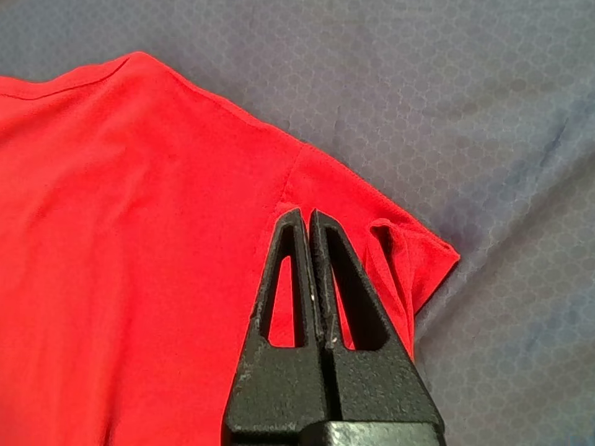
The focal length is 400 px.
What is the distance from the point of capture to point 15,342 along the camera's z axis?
0.892 ft

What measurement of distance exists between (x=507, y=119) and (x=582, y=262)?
0.263 ft

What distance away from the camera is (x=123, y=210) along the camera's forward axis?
0.26 metres

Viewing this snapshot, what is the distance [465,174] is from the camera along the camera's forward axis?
0.22m

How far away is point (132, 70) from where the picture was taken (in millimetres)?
257

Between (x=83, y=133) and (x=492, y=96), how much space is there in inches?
10.11

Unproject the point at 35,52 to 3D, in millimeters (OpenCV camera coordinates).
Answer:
(-199, -130, 291)

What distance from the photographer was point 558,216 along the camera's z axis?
20.5 cm

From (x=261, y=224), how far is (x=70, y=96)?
6.65 inches

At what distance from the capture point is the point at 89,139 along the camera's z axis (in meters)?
0.27

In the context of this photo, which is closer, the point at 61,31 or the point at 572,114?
the point at 572,114

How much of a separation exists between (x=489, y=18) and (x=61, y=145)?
282 mm

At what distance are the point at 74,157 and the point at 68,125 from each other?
0.080 ft

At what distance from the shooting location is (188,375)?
239mm

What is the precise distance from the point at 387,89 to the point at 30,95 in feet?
0.83

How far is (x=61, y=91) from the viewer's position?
27.4 centimetres

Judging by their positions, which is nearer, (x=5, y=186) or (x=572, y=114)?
(x=572, y=114)

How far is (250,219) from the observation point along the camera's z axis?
24.0 centimetres

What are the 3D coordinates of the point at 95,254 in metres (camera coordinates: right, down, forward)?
(-0.136, 0.022, 0.261)

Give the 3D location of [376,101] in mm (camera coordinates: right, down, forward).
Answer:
(45, -69, 231)
